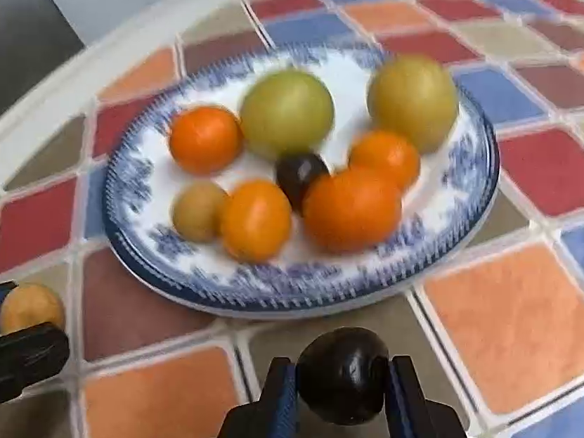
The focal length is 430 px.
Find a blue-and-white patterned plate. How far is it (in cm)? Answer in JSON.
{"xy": [448, 202], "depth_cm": 19.5}
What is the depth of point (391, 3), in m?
0.37
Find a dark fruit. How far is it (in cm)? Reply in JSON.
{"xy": [339, 377], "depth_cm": 10.3}
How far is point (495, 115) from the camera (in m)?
0.25
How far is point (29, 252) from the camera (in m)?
0.21
